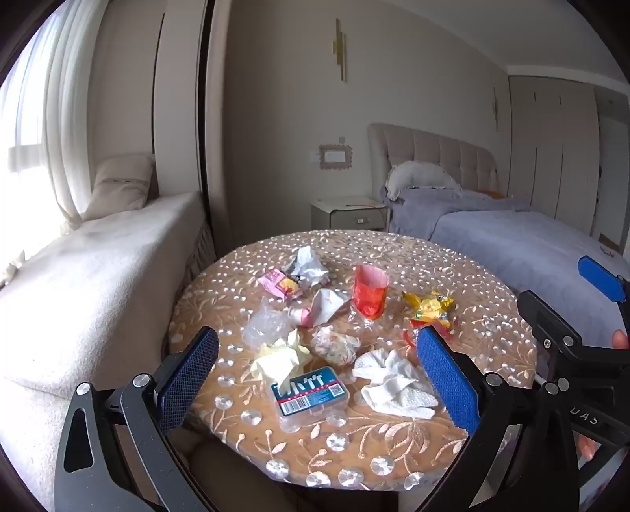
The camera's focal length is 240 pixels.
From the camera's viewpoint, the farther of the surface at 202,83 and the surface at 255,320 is the surface at 202,83.
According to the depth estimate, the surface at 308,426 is 0.226 m from the camera.
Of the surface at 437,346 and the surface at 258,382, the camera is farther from the surface at 258,382.
